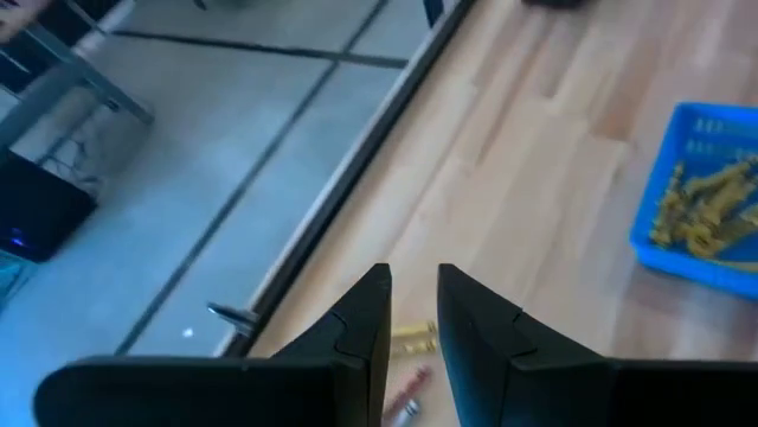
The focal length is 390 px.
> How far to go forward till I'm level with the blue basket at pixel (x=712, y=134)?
25.0 cm.
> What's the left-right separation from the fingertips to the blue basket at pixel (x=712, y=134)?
28.7 cm right.
